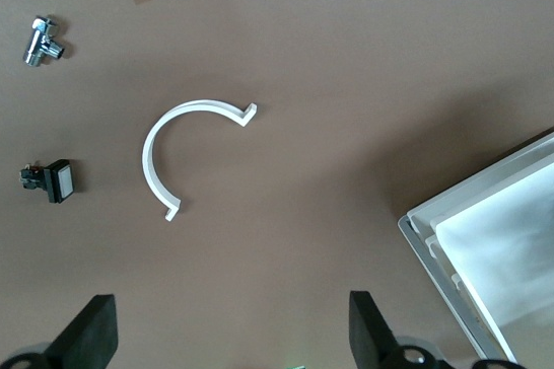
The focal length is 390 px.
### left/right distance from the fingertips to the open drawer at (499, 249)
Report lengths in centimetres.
27.6cm to the right

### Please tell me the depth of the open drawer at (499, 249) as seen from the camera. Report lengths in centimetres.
43.2cm

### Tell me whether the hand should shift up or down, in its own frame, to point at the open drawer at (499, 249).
down

